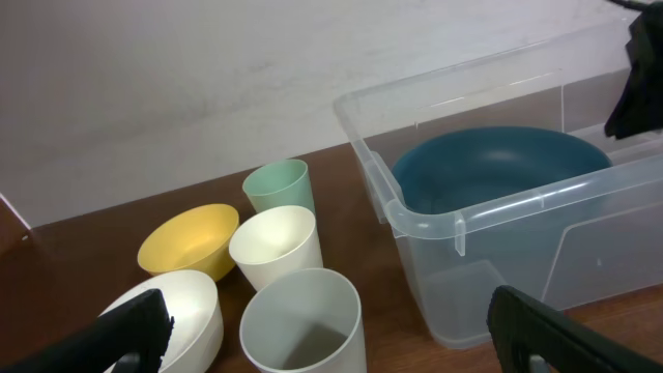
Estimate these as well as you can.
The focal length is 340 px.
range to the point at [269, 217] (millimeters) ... 318
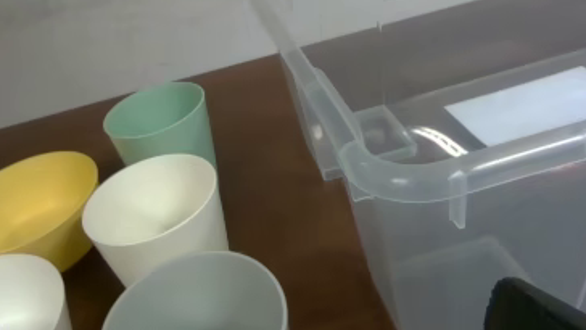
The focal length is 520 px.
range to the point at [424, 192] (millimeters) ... 176
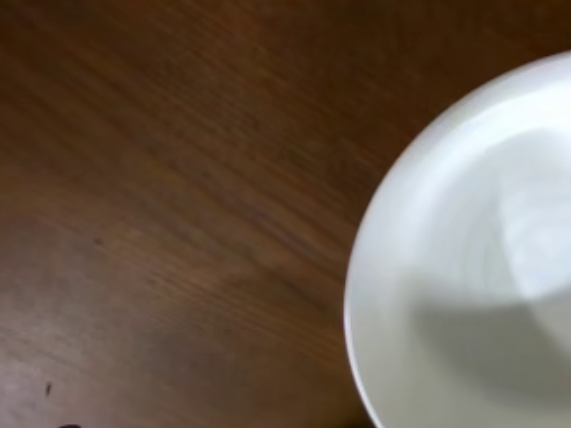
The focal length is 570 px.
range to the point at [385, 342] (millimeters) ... 157
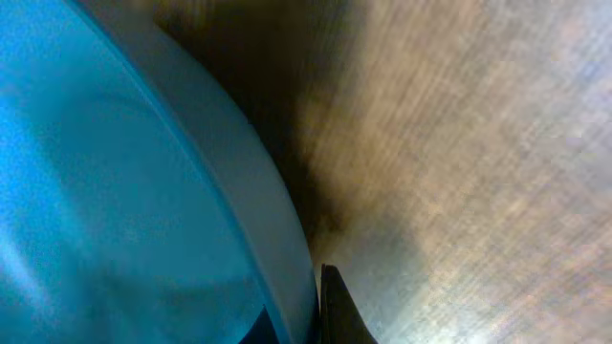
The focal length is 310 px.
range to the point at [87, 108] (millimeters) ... 122
